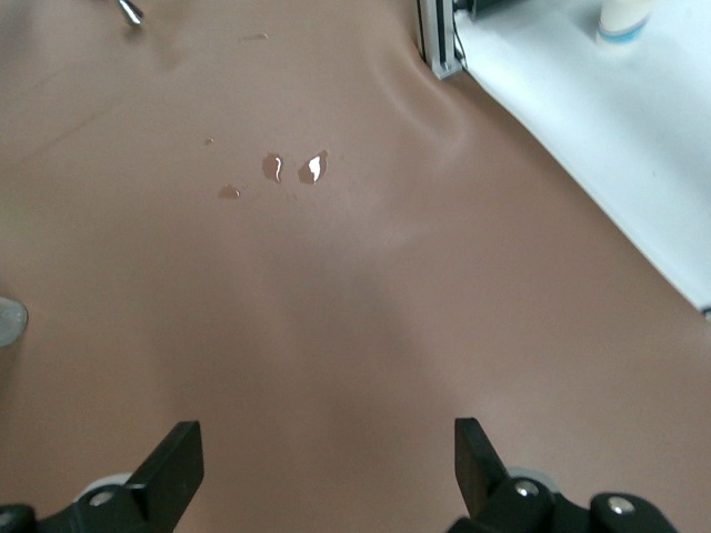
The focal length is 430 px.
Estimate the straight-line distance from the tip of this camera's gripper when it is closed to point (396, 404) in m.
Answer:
0.340

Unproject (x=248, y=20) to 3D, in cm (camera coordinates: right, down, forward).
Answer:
(-20.2, -45.7, 78.6)

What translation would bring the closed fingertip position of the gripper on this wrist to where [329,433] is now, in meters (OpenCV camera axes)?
(-0.022, 0.130, 0.328)

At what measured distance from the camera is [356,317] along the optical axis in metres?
0.534

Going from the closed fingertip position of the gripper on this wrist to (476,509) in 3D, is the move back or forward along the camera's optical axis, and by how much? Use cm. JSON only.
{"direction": "back", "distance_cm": 4.3}

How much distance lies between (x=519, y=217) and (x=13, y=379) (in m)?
0.739

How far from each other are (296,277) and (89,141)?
0.508 m

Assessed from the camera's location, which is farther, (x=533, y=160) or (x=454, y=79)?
(x=454, y=79)

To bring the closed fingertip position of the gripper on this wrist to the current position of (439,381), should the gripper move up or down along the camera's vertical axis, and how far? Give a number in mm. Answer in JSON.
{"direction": "down", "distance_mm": 68}

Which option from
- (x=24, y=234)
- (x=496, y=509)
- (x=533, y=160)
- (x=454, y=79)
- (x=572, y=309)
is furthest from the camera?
(x=24, y=234)

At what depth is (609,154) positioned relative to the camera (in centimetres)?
54.7

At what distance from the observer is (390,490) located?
1.495ft

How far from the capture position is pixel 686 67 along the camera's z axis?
566 millimetres

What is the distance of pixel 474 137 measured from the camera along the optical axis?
58.6 cm

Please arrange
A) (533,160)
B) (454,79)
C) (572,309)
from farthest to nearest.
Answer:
(454,79)
(533,160)
(572,309)

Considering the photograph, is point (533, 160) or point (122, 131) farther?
point (122, 131)

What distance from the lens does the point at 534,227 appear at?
0.522 meters

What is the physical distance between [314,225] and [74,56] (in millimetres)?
699

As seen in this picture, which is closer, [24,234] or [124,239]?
[124,239]

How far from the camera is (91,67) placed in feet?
2.773

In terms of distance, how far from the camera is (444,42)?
593 mm

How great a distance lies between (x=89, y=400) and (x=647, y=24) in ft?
3.063

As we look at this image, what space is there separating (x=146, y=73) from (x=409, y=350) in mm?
714

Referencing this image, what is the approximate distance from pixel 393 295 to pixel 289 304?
137 millimetres

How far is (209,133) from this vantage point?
0.705 metres

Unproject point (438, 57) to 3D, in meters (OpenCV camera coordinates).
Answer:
(0.115, -0.303, 0.613)

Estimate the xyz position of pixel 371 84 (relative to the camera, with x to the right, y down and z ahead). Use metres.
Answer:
(0.021, -0.283, 0.662)
